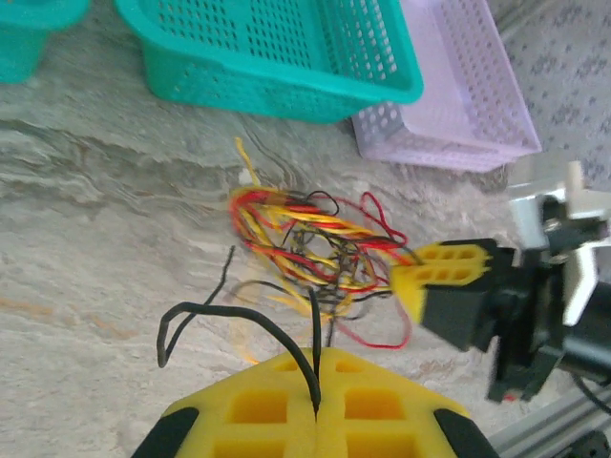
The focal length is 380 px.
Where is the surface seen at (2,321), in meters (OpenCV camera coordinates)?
(-0.189, 0.056, 0.227)

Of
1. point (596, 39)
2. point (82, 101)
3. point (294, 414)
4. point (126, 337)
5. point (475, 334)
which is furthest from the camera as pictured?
point (596, 39)

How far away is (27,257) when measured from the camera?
24.4 centimetres

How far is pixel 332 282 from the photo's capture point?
0.326 m

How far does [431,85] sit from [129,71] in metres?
0.416

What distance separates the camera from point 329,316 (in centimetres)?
34.0

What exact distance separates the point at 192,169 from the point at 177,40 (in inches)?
4.51

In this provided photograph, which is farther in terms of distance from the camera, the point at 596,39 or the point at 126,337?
the point at 596,39

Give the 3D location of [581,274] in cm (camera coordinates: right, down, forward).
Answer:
(13.2, 2.2, 18.0)

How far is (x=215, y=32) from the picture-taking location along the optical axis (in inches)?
14.88

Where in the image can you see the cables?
(305,234)

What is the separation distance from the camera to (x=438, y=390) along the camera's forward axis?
0.381 meters

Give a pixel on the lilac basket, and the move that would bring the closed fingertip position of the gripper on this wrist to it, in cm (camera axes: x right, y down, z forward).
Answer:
(458, 95), offset (23.1, -24.4, 48.8)

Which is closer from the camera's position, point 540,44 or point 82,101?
point 82,101

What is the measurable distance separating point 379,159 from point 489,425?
31.6 centimetres

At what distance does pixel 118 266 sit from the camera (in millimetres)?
270

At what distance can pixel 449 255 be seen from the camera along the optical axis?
25.4cm

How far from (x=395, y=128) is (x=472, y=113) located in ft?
0.870

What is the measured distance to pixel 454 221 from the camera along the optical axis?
48.2 cm
